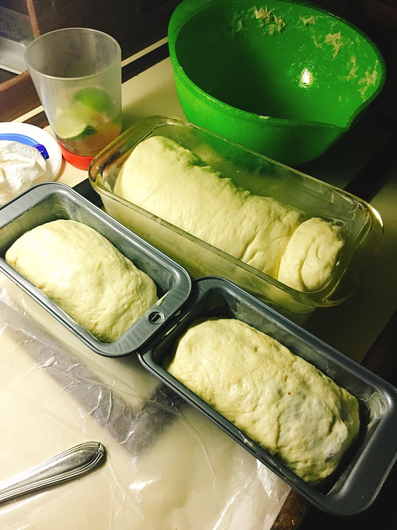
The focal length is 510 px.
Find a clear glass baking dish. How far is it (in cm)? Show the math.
Location: (256, 184)
Endpoints: (95, 158), (368, 264)
Apparent size = √((368 − 95)² + (264 − 158)²) = 293 px
Real size ≈ 26.2 cm
Depth = focal length × real size / apparent size = 510 × 26.2 / 293 = 45.6 cm
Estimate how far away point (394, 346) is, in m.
0.445
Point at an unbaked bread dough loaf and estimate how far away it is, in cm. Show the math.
Location: (268, 394)
Endpoints: (183, 334), (345, 450)
Apparent size = √((345 − 183)² + (450 − 334)²) = 199 px
Real size ≈ 14.5 cm
Depth = focal length × real size / apparent size = 510 × 14.5 / 199 = 37.2 cm
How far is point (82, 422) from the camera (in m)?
0.388
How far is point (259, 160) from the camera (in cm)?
47.6
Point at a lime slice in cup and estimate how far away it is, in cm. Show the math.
Location: (71, 126)
Endpoints: (53, 118), (93, 133)
Apparent size = √((93 − 53)² + (133 − 118)²) = 43 px
Real size ≈ 4.3 cm
Depth = focal length × real size / apparent size = 510 × 4.3 / 43 = 51.0 cm
